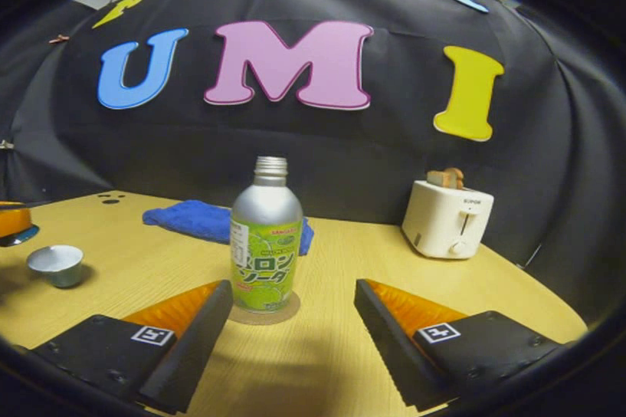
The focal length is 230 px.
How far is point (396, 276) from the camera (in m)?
0.309
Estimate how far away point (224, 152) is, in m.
0.518
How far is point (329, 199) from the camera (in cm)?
54.4
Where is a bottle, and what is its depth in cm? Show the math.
Pixel: (267, 211)
Edge pixels: (231, 232), (301, 236)
Size in the image = sqrt((301 - 231)^2 + (236 - 232)^2) = 70 px
Physical size: about 6.2 cm
Depth = focal length * physical size / size in the image = 230 * 6.2 / 70 = 20.4 cm
